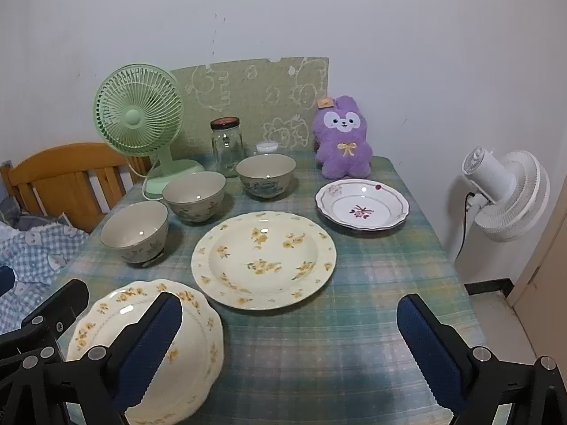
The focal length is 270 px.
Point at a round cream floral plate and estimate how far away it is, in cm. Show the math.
Position in the image: (260, 260)
Endpoints: (191, 267), (336, 253)
Size in the image = √((336 - 191)² + (267 - 253)²) = 146 px
True size ≈ 20.5 cm
Distance from the camera = focal length × true size / size in the image = 270 × 20.5 / 146 = 37.9 cm
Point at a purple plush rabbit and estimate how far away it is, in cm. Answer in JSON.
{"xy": [343, 154], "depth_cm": 60.9}
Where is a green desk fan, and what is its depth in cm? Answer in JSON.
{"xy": [137, 113], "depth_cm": 46.1}
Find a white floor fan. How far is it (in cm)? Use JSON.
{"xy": [512, 186], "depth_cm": 55.9}
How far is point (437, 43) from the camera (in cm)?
55.1
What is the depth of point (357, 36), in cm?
57.0
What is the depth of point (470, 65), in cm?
57.1
